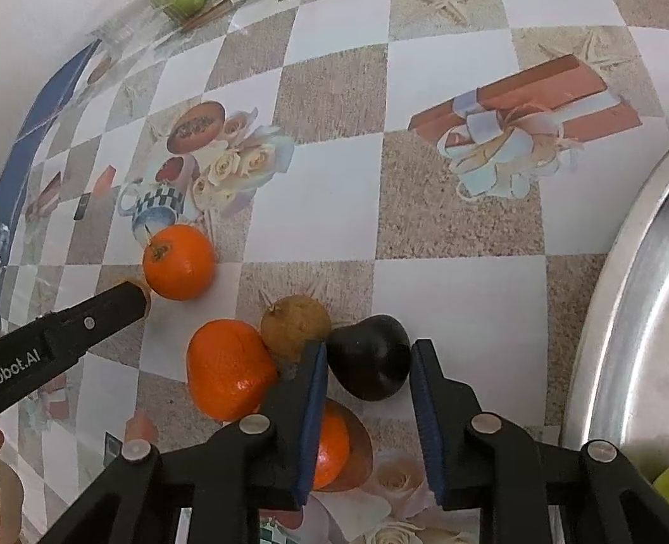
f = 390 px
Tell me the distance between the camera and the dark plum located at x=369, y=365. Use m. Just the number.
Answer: 0.120
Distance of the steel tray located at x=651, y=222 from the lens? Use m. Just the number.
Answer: 0.085
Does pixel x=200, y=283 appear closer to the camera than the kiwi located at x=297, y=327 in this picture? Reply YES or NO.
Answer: NO
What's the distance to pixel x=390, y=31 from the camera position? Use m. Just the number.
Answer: 0.185
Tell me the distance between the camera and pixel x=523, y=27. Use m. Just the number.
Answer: 0.152
